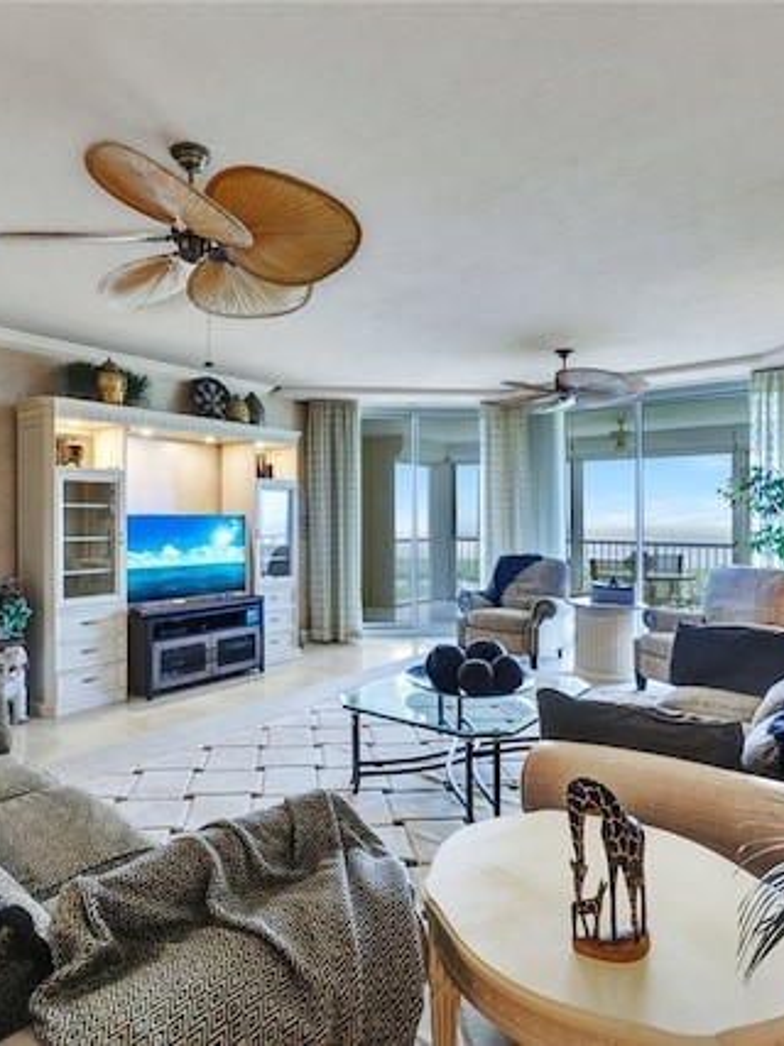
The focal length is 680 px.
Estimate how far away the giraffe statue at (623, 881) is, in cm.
121.2
